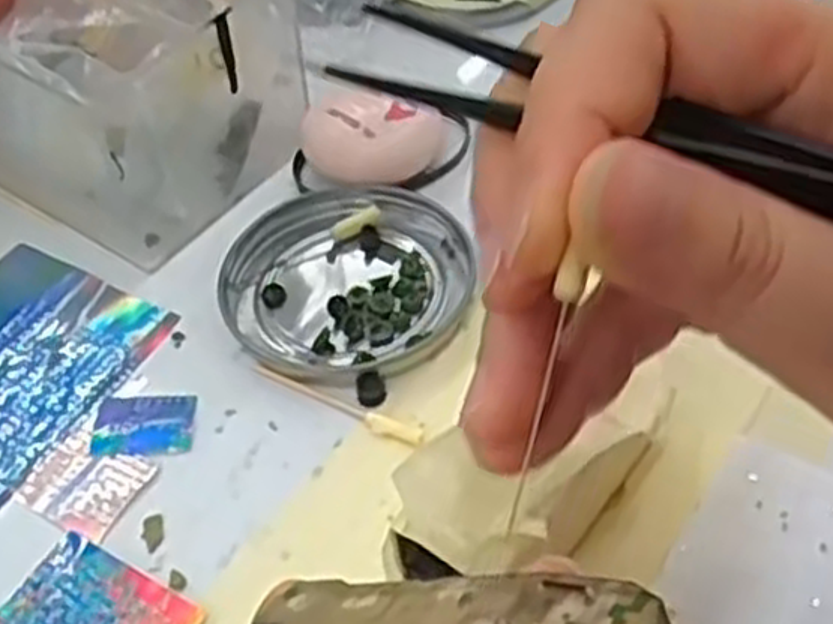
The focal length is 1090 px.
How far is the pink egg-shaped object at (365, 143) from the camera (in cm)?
37.8
